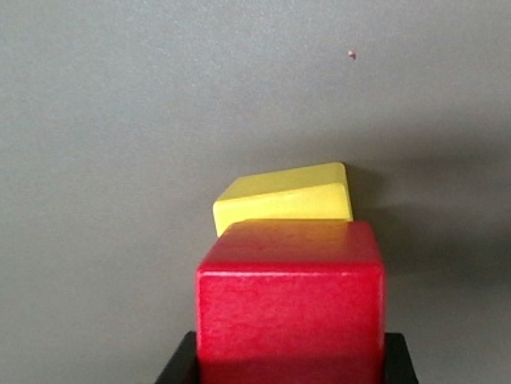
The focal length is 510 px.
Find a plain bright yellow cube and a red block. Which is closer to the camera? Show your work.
Plain bright yellow cube: at (305, 192), depth ≈ 19.0 cm
Red block: at (290, 289), depth ≈ 13.7 cm
Comparison: 13.7 < 19.0
Closer to the camera: red block
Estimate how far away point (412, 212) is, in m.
0.233
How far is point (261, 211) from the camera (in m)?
0.190
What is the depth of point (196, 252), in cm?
23.9
